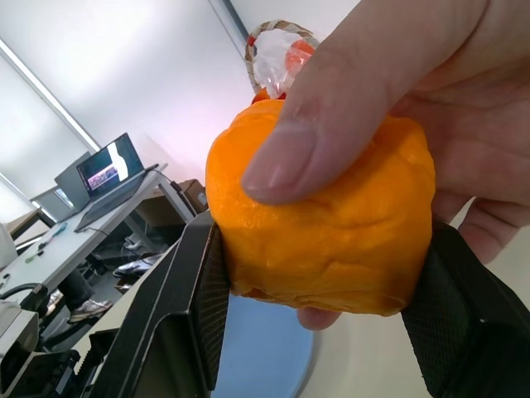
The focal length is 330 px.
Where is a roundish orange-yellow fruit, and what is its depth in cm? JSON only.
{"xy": [331, 219], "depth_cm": 6.9}
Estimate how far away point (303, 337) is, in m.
0.349
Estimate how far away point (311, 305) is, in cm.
8.3
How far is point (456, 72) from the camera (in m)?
0.087
